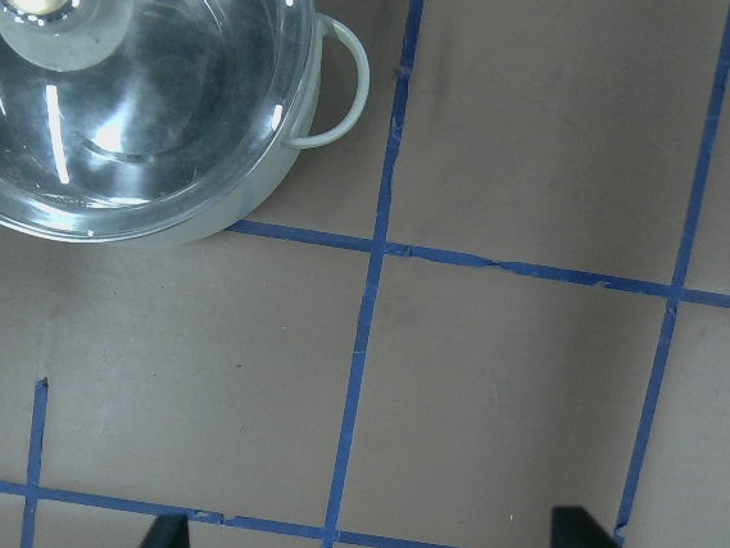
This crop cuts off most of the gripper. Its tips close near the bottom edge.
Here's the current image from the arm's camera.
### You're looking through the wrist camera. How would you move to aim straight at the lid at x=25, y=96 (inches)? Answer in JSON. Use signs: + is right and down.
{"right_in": -8, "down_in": -7}

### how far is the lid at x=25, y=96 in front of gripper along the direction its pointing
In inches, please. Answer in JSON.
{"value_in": 9}

